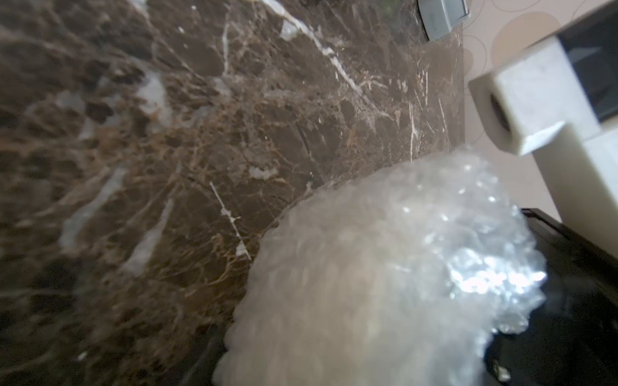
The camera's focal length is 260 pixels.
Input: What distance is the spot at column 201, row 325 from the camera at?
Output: 3.8 in
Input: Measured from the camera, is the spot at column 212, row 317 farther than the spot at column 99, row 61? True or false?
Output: true
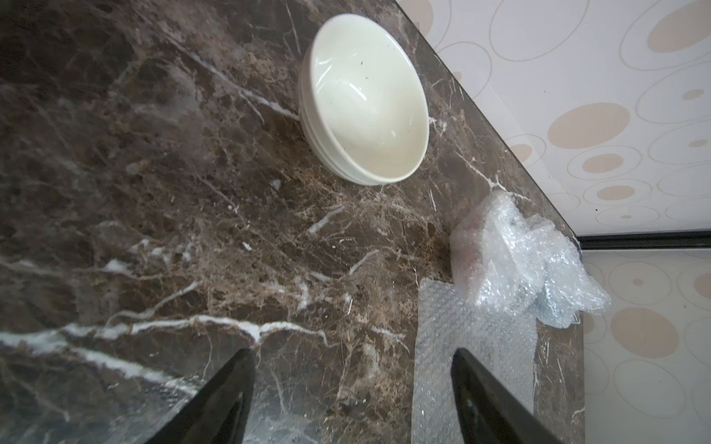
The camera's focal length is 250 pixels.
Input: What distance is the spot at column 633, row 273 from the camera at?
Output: 25.1 in
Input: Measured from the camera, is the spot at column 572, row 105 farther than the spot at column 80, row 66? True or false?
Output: true
